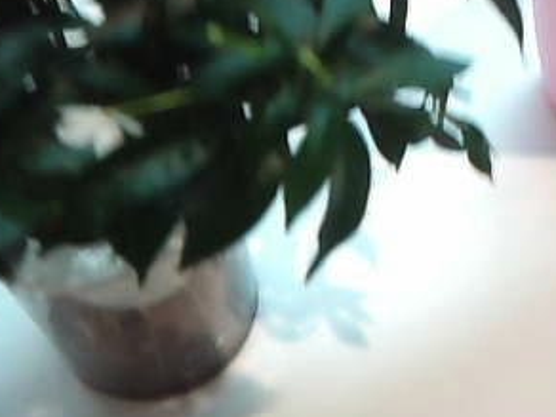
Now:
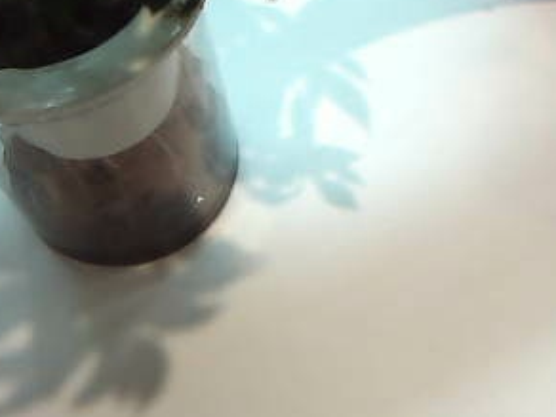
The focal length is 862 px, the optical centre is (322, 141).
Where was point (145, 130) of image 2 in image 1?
[176, 280]
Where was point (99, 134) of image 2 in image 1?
[138, 291]
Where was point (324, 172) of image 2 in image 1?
[337, 310]
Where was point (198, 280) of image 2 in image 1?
[220, 416]
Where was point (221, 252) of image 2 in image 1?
[241, 388]
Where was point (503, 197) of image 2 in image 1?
[502, 336]
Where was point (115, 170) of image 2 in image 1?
[146, 314]
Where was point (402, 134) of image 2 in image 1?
[408, 275]
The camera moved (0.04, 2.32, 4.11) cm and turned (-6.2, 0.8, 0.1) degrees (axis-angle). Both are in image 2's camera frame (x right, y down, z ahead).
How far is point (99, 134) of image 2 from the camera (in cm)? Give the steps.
In image 1: (138, 291)
Lens distortion: small
Without the rotation = (138, 291) rotated by (6.2, -0.8, -0.1) degrees = (128, 197)
Shift in y = 197 - 134 = 63 px
Pixels from centre = 197 - 141 = 56 px
Depth = (focal length * move down - pixels from centre * move ahead) / shift = (862 * 2.32 - 56 * 4.11) / 63 = (1999.84 - 230.16) / 63 = 1769.68 / 63 = 28.1 cm
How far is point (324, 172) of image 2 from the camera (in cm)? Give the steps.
In image 1: (337, 310)
Lens distortion: small
Without the rotation = (337, 310) rotated by (6.2, -0.8, -0.1) degrees = (325, 215)
Shift in y = 215 - 172 = 43 px
Pixels from centre = 215 - 141 = 74 px
Depth = (focal length * move down - pixels from centre * move ahead) / shift = (862 * 2.32 - 74 * 4.11) / 43 = (1999.84 - 304.14) / 43 = 1695.7 / 43 = 39.4 cm
